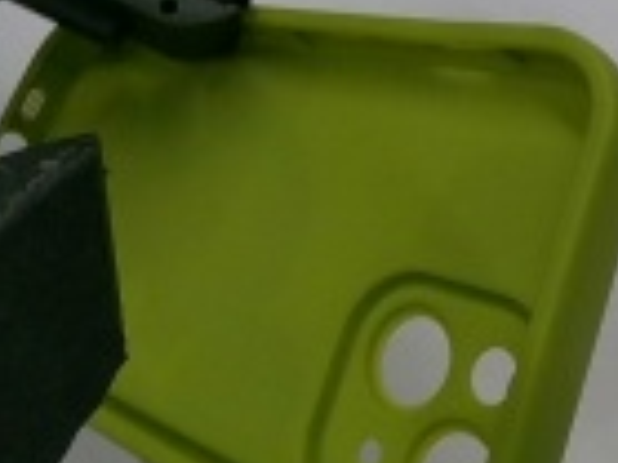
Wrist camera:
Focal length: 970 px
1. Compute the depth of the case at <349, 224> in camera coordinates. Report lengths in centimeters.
15.2 cm.
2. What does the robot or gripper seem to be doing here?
It seems to be reaching for or handling a phone case with its dark jaws.
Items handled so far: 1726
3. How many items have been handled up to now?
So far, 1726 items have been handled.
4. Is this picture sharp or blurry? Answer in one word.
Blurry
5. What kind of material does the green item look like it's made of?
It looks like it's made of a soft, rubbery material such as silicone.
